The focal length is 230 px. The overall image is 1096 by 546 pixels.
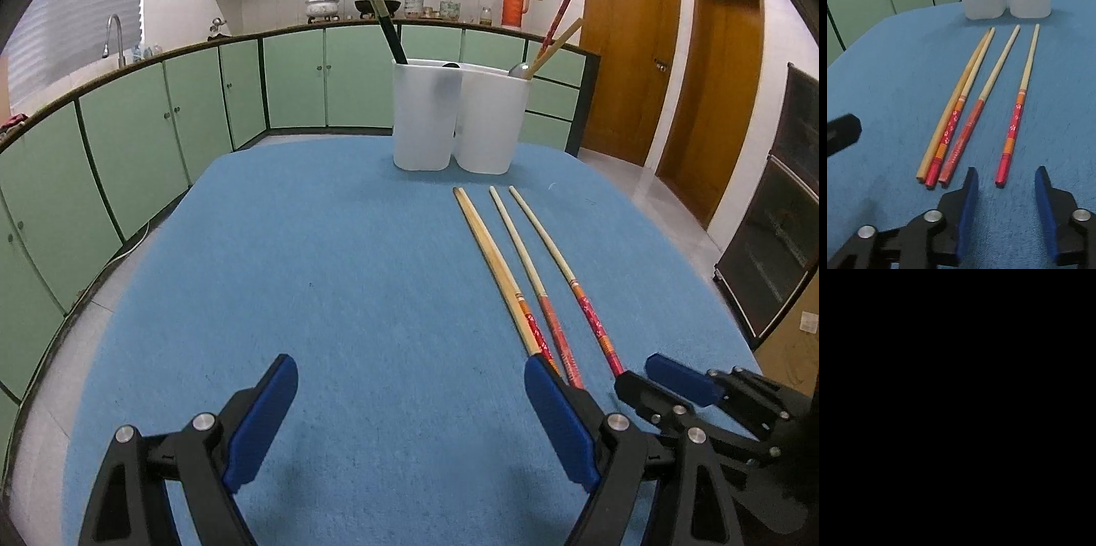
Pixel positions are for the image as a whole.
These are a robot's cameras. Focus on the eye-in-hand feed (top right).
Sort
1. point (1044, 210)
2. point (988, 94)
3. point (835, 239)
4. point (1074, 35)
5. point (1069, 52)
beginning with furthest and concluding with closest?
point (1074, 35)
point (1069, 52)
point (988, 94)
point (835, 239)
point (1044, 210)

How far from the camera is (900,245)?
2.87 inches

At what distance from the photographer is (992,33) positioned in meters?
0.27

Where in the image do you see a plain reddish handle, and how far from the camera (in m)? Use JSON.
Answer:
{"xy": [983, 100], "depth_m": 0.187}

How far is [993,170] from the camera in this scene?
145 millimetres

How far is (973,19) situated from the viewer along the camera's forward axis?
335 millimetres

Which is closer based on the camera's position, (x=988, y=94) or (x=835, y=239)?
(x=835, y=239)

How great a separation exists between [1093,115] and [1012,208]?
3.78 inches

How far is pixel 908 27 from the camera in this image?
1.274 feet

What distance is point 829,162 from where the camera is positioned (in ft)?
0.63

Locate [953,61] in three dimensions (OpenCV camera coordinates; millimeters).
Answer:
(-11, -83, 252)

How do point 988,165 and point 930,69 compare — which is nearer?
point 988,165

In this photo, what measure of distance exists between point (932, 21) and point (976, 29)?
0.400 ft

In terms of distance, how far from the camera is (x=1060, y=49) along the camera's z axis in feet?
0.72

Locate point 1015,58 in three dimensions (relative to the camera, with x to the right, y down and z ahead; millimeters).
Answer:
(56, -81, 227)

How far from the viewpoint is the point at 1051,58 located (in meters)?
0.21

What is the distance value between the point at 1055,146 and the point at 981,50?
0.502 ft

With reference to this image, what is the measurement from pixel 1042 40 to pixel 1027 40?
0.02 meters
